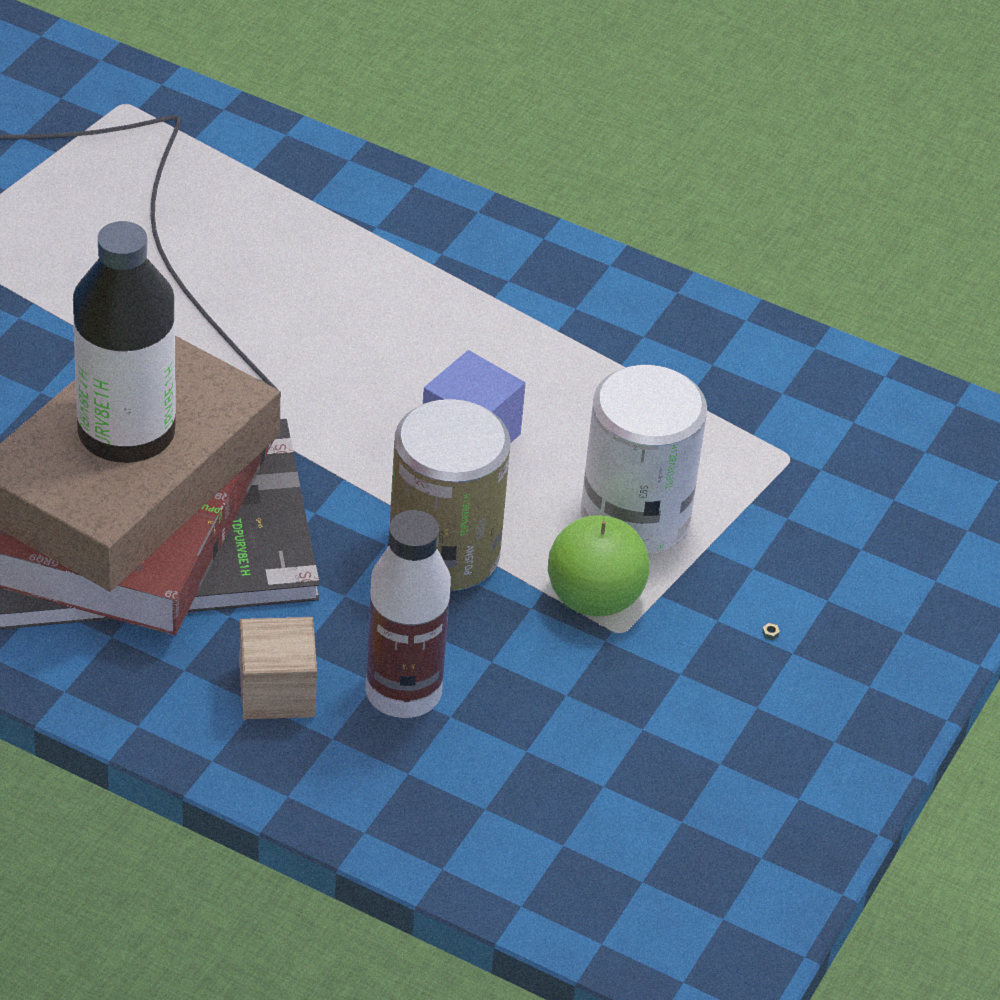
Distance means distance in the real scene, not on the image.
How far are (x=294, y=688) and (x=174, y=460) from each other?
16.9 centimetres

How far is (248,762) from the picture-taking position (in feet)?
6.897

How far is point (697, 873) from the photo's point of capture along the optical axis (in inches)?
81.25

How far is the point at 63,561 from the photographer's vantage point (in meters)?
2.137

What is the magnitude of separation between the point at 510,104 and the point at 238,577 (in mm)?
1648

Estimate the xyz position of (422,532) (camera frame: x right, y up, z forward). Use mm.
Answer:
(-47, -20, 2045)

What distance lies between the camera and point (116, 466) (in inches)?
84.54

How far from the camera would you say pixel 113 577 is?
2122mm

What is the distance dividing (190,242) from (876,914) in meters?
0.962

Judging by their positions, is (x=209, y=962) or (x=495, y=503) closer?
(x=495, y=503)

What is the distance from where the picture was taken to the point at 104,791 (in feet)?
9.969

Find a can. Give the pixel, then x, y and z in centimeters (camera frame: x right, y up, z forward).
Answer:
(645,452), at (9.3, 3.0, 217.3)

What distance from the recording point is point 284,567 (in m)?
2.198

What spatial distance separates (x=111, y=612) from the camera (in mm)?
2157

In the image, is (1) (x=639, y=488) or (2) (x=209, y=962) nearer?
(1) (x=639, y=488)

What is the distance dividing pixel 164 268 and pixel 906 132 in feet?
5.034

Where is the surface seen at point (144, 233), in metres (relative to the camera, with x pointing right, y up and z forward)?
(-0.216, 0.162, 2.060)

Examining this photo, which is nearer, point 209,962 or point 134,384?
point 134,384
